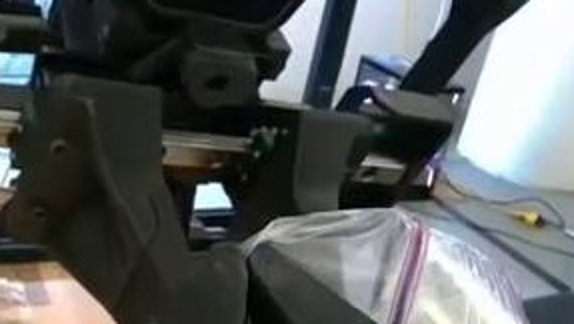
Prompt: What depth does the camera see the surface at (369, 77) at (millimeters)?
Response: 2914 mm

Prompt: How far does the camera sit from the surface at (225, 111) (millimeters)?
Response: 195 mm

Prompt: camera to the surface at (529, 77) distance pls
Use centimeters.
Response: 318.9 cm

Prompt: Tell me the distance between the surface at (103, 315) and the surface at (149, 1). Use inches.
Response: 20.1 in

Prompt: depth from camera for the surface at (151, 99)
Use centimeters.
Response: 16.0 cm

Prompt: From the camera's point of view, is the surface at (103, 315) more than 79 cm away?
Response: no

